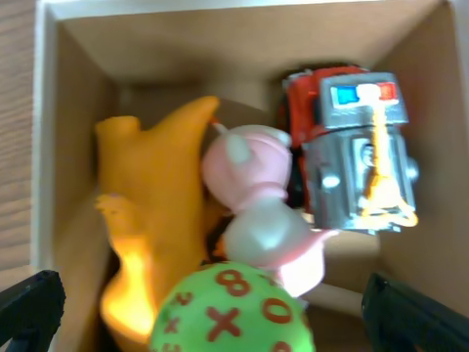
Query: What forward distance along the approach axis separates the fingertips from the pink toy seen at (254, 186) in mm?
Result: 82 mm
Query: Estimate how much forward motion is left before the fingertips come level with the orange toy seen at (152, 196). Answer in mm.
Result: 77 mm
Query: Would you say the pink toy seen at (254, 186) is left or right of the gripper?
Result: Right
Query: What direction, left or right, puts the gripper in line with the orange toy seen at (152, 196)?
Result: Left
